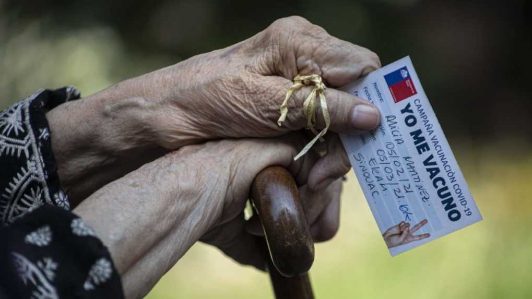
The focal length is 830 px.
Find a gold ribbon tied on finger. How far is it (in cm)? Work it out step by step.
Pixel: (308, 107)
Edge pixels: (307, 75), (308, 151)
Size in pixels = sqrt((308 - 307)**2 + (151 - 75)**2) = 76 px
Physical size ~ 3.8 cm
Depth = focal length * physical size / size in pixels = 830 * 3.8 / 76 = 41.5 cm
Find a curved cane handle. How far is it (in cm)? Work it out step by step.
Pixel: (283, 221)
Edge pixels: (268, 167), (299, 274)
Size in pixels = sqrt((299 - 268)**2 + (274 - 167)**2) = 111 px
Physical size ~ 5.4 cm
Depth = focal length * physical size / size in pixels = 830 * 5.4 / 111 = 40.4 cm
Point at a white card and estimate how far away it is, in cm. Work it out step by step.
Pixel: (408, 162)
Edge pixels: (380, 70), (429, 240)
Size in pixels = sqrt((429 - 380)**2 + (240 - 70)**2) = 177 px
Physical size ~ 8.8 cm
Depth = focal length * physical size / size in pixels = 830 * 8.8 / 177 = 41.3 cm
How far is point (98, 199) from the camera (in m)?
0.385
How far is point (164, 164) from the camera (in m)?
0.422
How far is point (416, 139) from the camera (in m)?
0.406
